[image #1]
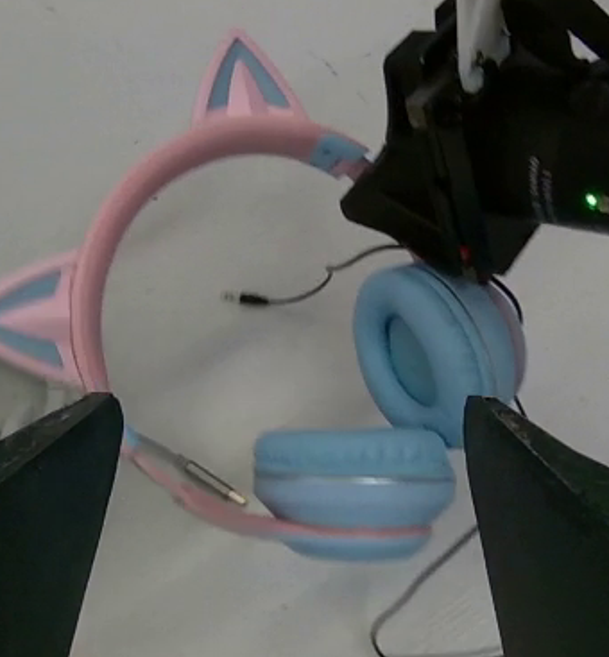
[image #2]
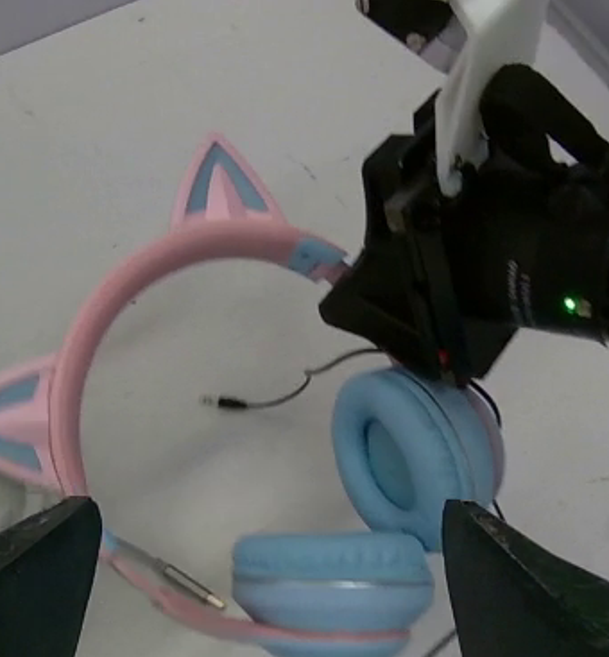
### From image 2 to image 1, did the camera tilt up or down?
Down.

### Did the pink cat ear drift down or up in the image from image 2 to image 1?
Up.

